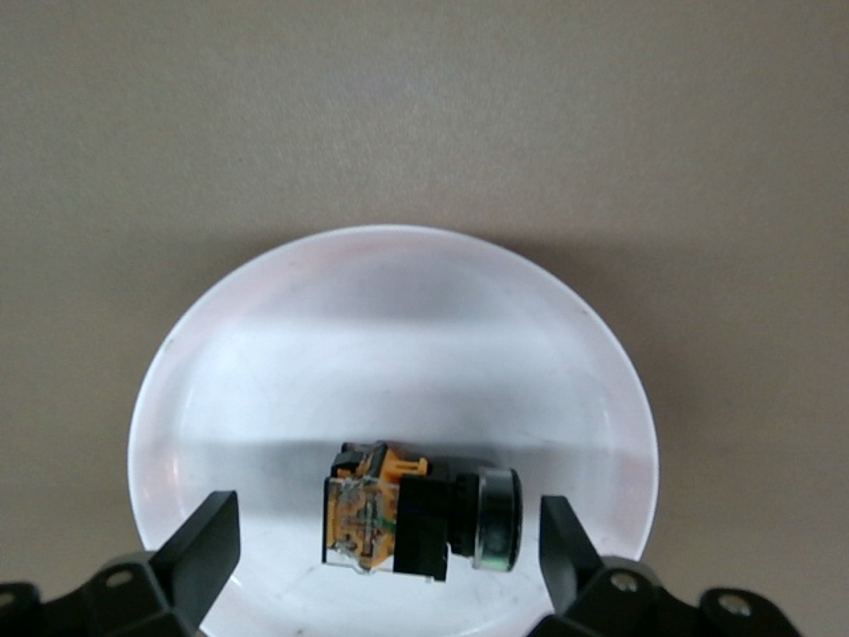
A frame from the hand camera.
Question: Whether the pink plate @ (264, 344) is to the gripper's right. (yes/no)
Answer: No.

Question: Would the jaws have to travel up or down in the wrist-cam image to be aimed directly at the orange switch @ (386, 526)? Use a full sentence.
Answer: The gripper, to aim squarely at the orange switch @ (386, 526), must move in the image down.

Question: How much up or down, in end-effector terms, separates the jaws' aim from the pink plate @ (264, 344), in cm? Round it. Use a full sentence.
Answer: Looking through the wrist camera, the vertical separation between the gripper's forward line and the pink plate @ (264, 344) is 5 centimeters up.

